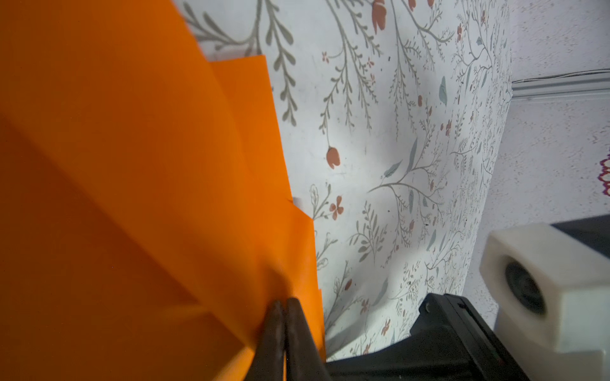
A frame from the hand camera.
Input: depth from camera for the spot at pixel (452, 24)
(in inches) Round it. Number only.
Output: 7
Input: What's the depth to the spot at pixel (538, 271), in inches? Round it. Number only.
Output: 3
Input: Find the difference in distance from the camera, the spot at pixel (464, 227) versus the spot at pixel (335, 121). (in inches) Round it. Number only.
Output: 12
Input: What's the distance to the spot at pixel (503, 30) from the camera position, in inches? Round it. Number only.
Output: 13
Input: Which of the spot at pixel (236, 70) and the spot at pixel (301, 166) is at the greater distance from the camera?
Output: spot at pixel (301, 166)
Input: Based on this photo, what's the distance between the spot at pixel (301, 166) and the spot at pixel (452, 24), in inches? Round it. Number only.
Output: 8
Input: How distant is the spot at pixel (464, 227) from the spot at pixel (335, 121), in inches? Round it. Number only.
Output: 18
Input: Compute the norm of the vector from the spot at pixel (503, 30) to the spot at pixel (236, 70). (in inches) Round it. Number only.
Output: 19
